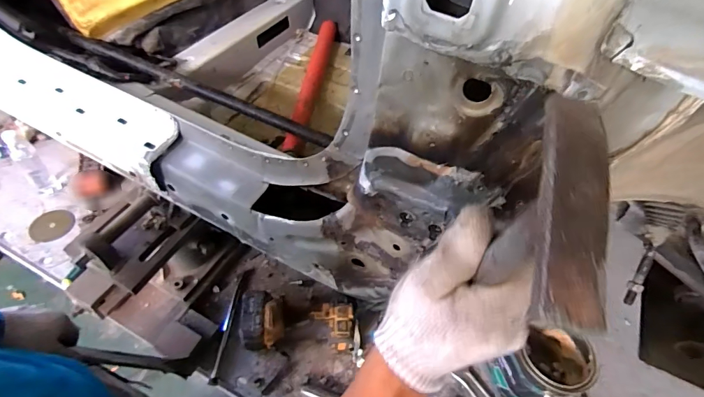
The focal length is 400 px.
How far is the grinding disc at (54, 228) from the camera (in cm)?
107.6
